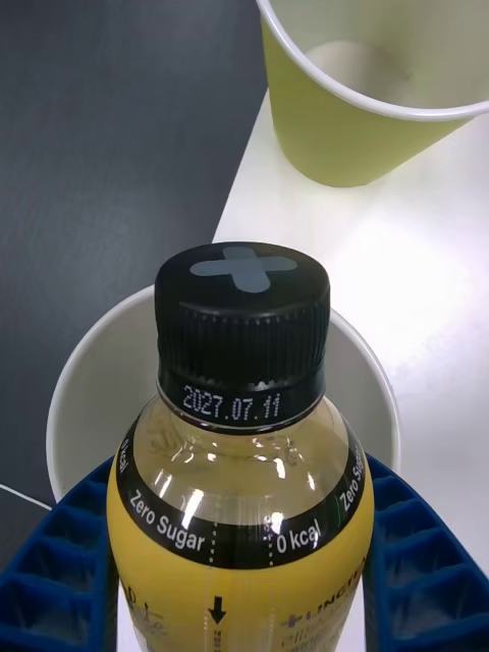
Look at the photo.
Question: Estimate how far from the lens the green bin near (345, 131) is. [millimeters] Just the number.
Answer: 271

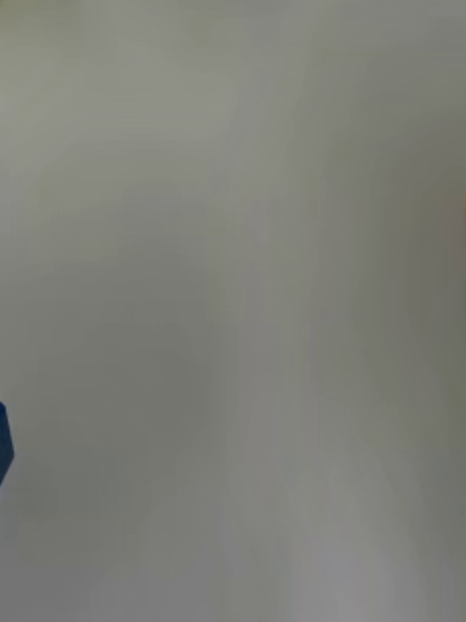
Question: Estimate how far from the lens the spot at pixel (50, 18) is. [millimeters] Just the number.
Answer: 522

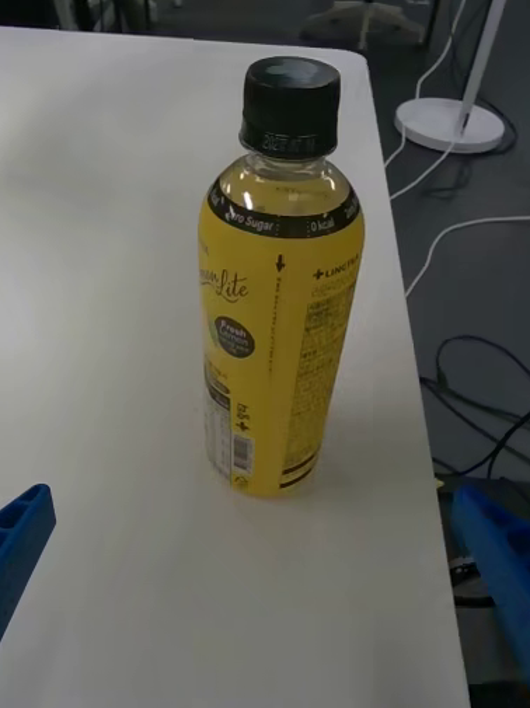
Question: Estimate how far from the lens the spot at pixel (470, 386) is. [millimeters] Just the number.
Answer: 1338

